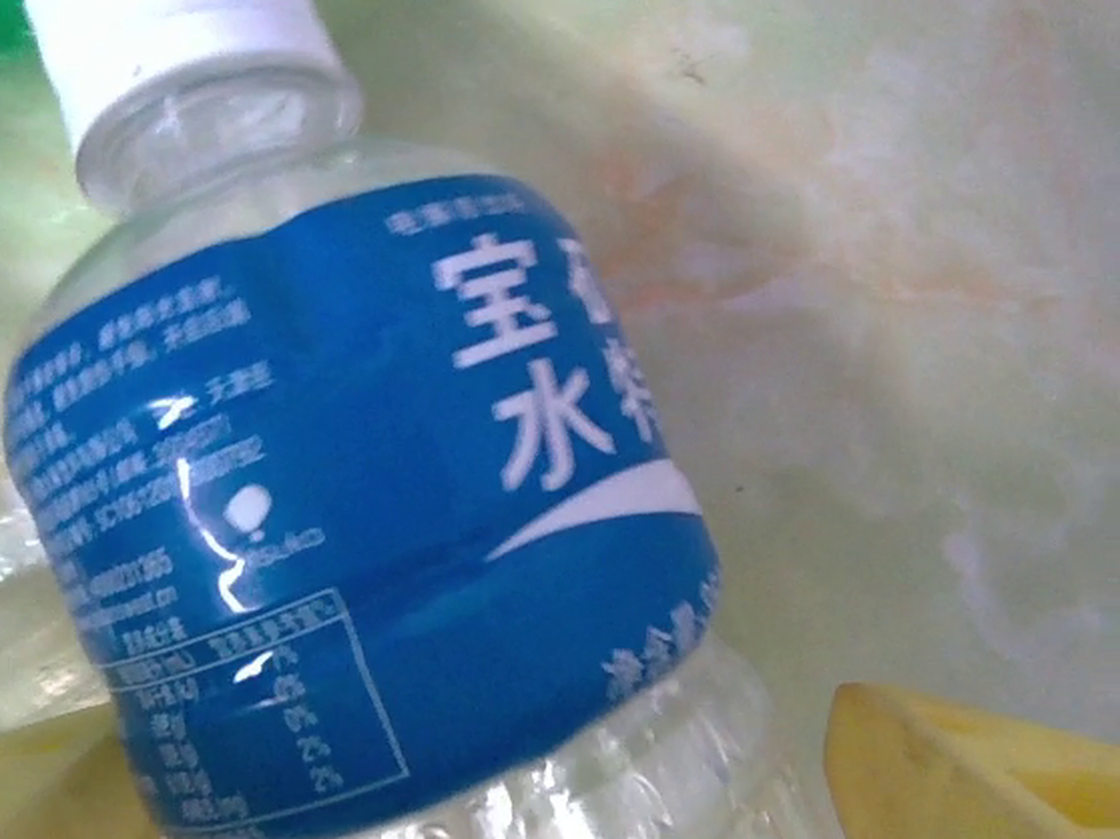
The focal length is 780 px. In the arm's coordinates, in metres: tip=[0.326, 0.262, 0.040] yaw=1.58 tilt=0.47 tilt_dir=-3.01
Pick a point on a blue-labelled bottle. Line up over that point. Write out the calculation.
Blue-labelled bottle: pixel (362, 544)
Spot straight below the gripper: (508, 669)
Offset right in the image ≈ -0.008 m
Offset up in the image ≈ 0.027 m
Image right, in the arm's axes = (cos(yaw), sin(yaw)) = (cos(1.58), sin(1.58)) = (-0.009, 1.000)
Image up, in the arm's axes = (-sin(yaw), cos(yaw)) = (-1.000, -0.009)
Move = offset right * image right + offset up * image up = -0.008 * (-0.009, 1.000) + 0.027 * (-1.000, -0.009) = (-0.027, -0.008) m
New position = tip + move = (0.326, 0.262) + (-0.027, -0.008) = (0.299, 0.254) m
Length of the move = sqrt((-0.027)^2 + (-0.008)^2) = 0.028 m
Lined up already (within 0.02 m)? 0.028 >= 0.02, so no
